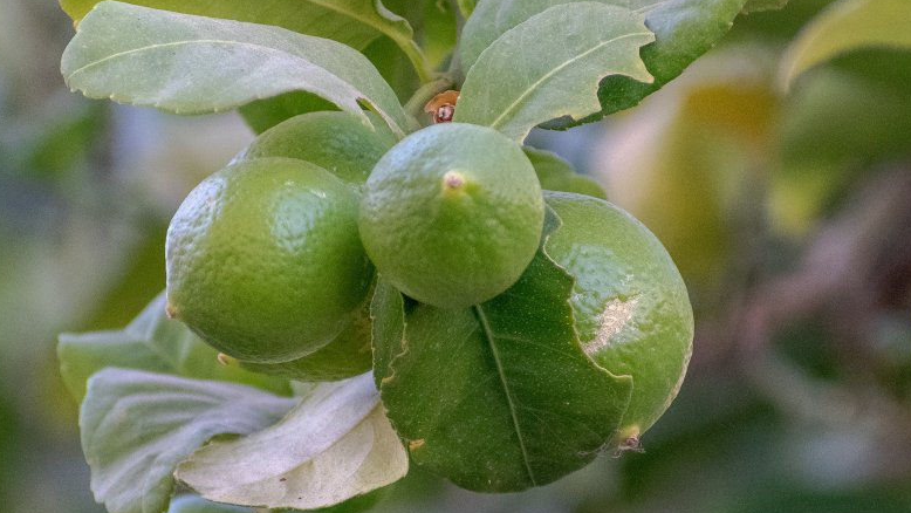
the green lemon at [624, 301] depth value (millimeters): 513
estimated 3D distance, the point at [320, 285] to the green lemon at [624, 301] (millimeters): 70
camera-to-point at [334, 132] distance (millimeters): 534
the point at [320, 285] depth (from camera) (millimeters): 505
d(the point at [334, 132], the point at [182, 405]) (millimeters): 88
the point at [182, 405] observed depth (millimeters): 575
